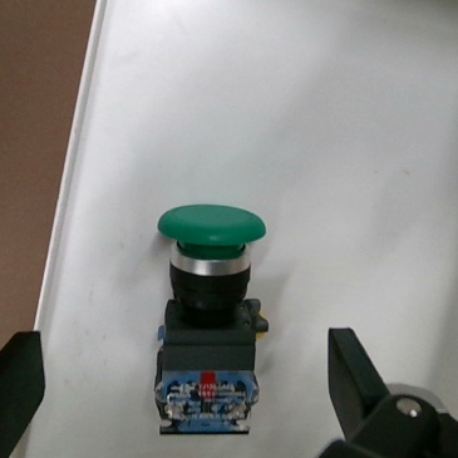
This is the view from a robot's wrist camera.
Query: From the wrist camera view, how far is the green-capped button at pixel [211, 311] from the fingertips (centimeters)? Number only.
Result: 1.3
